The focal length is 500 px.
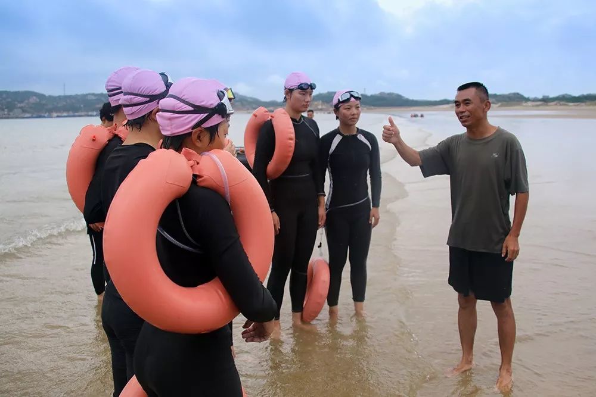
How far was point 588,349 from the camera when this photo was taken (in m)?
4.54

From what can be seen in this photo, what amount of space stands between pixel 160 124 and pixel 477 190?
102 inches

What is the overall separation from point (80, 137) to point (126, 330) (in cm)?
181

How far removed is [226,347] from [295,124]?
301cm

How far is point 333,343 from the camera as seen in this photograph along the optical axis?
4832 mm

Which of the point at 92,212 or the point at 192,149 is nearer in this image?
the point at 192,149

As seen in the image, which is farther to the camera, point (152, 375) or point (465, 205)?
point (465, 205)

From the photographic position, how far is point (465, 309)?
13.6 feet

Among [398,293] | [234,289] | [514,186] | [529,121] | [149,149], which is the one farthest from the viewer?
[529,121]

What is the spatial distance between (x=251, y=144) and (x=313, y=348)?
211 cm

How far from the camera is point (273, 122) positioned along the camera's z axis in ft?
15.4

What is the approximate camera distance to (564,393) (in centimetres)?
389

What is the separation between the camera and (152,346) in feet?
7.27

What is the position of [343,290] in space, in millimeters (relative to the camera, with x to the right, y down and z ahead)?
(571, 1149, 6215)

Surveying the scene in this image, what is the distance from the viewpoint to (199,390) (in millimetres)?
2154

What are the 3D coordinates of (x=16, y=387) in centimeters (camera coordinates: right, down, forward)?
(-233, 157, 411)

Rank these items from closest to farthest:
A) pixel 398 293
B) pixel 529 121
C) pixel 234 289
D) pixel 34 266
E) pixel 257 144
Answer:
1. pixel 234 289
2. pixel 257 144
3. pixel 398 293
4. pixel 34 266
5. pixel 529 121

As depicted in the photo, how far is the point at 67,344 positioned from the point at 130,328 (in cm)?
268

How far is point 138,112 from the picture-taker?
303 centimetres

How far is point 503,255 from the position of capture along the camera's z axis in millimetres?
3789

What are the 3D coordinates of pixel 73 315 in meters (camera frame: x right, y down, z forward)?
(-2.55, 1.32, 5.62)

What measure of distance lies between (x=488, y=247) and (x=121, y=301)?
2.69 metres
